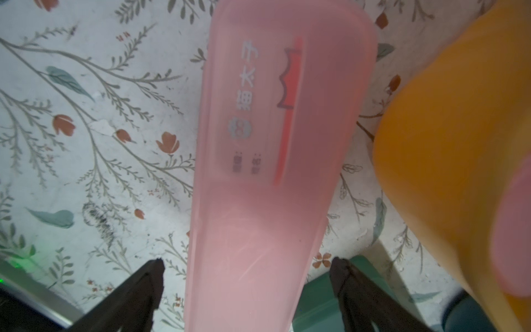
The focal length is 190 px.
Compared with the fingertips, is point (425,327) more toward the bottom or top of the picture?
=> Point (425,327) is closer to the bottom edge than the fingertips.
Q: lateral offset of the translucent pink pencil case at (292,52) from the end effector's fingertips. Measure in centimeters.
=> Close to 1.7 cm to the right.
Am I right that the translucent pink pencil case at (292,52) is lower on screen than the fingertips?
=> No.
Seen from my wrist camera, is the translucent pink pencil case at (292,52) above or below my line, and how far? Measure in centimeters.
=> Target offset 9.2 cm up.
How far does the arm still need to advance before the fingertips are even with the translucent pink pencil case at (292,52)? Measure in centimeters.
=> Roughly 3.0 cm.
